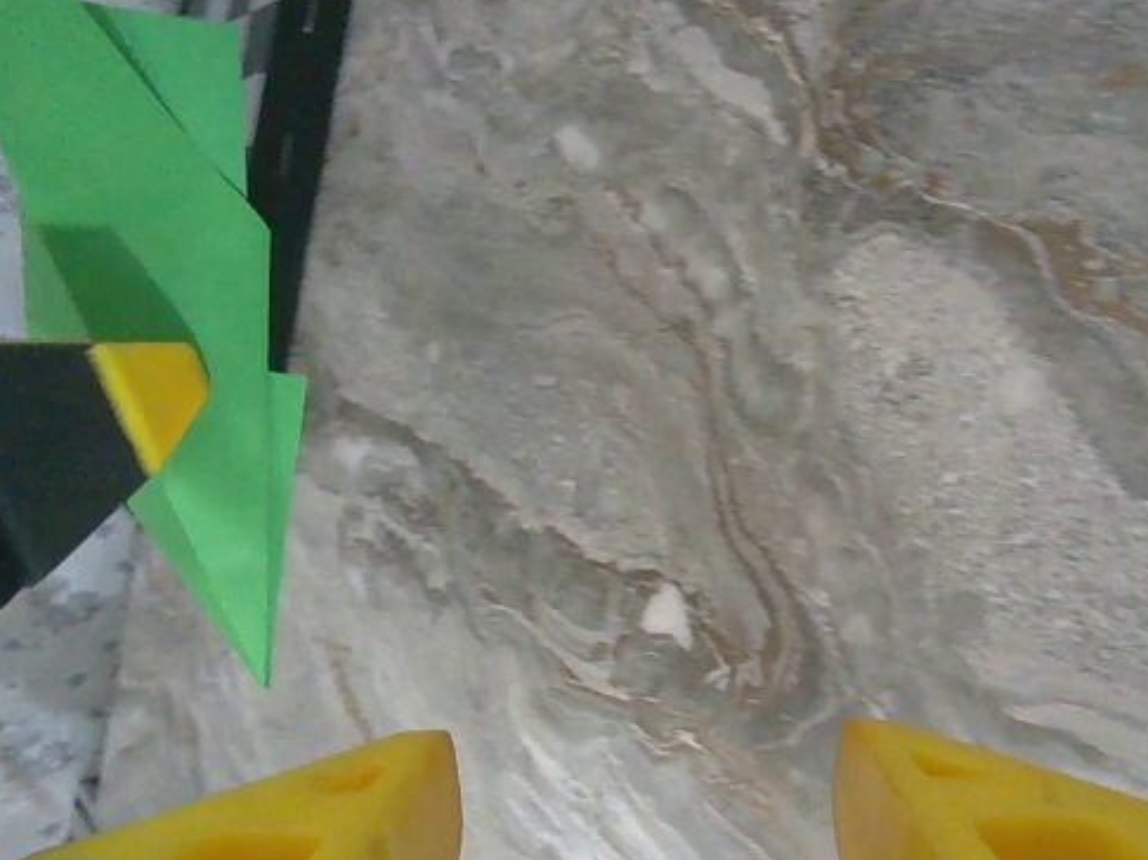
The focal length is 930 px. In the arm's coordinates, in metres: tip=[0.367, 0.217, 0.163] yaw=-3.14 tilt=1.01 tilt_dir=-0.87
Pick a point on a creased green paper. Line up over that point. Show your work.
Creased green paper: at (140, 209)
Where the gripper would land: (1144, 711)
Error right in the image ≈ -0.185 m
Error up in the image ≈ 0.134 m
Image right, in the arm's axes = (cos(yaw), sin(yaw)) = (cos(-3.14), sin(-3.14)) = (-1.000, -0.002)
Image up, in the arm's axes = (-sin(yaw), cos(yaw)) = (0.002, -1.000)
Move = error right * image right + error up * image up = -0.185 * (-1.000, -0.002) + 0.134 * (0.002, -1.000) = (0.185, -0.134) m
Goal = tip + move = (0.367, 0.217) + (0.185, -0.134) = (0.552, 0.083) m
Distance to move = sqrt(0.185^2 + (-0.134)^2) = 0.228 m
Lined up to begin with (within 0.02 m)? 0.228 >= 0.02, so no
